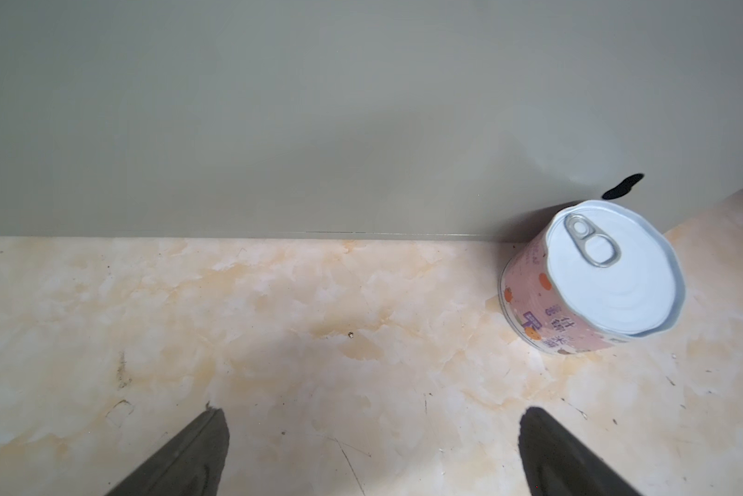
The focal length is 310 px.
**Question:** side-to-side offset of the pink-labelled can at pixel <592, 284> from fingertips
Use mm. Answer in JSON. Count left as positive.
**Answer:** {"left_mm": -119}

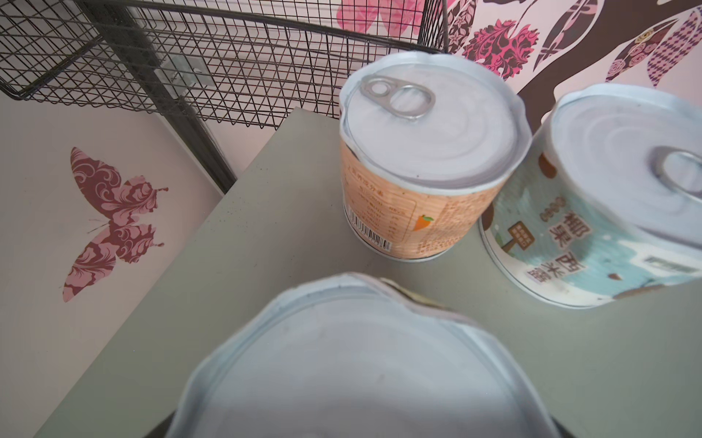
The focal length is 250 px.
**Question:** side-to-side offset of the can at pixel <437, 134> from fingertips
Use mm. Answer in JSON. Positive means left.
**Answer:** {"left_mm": -32}

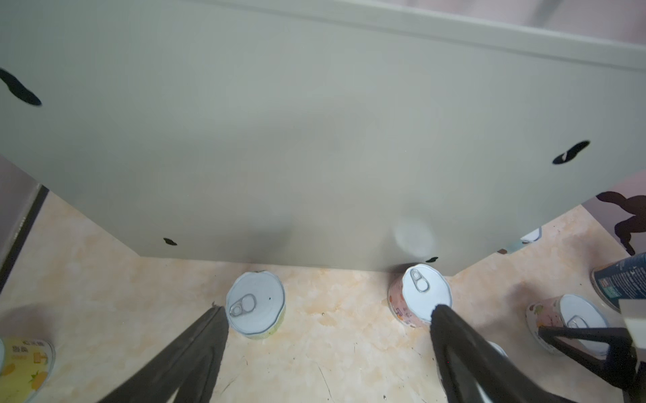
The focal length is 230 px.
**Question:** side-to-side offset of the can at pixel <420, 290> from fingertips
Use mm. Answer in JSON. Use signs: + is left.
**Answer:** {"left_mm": -138}

